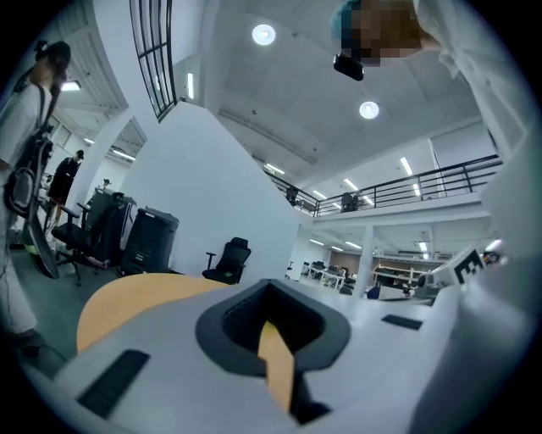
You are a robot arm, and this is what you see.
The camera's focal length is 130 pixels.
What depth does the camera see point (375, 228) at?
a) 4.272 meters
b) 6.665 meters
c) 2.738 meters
c
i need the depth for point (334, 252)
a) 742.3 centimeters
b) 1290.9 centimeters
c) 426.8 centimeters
a
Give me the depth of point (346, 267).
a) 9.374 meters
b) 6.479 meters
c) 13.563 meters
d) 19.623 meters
b
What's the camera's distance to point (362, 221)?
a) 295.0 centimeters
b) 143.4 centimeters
a
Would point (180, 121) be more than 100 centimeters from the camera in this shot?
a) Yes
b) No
a
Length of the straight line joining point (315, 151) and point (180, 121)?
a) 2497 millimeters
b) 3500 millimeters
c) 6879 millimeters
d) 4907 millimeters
d
